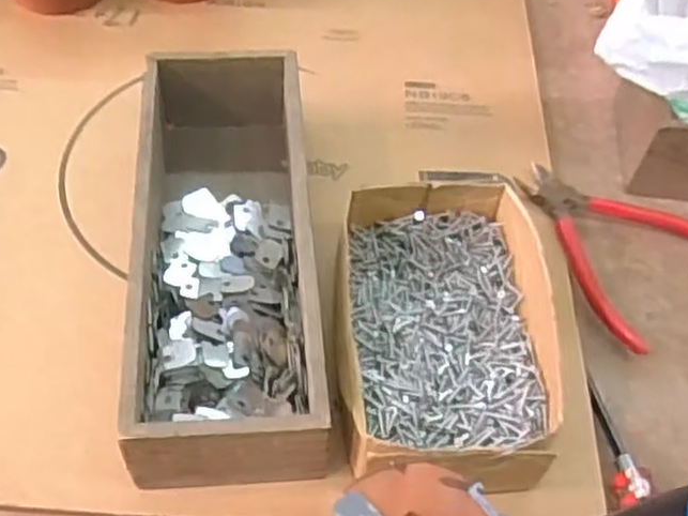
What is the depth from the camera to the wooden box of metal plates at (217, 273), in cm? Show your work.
Edges: (216, 55), (228, 486)
True size parallel to the image plane: about 25.9 cm
Size in the image = sqrt((228 - 216)^2 + (486 - 55)^2) = 431 px
Focal length: about 780 px
Depth = focal length * true size / size in the image = 780 * 25.9 / 431 = 46.9 cm
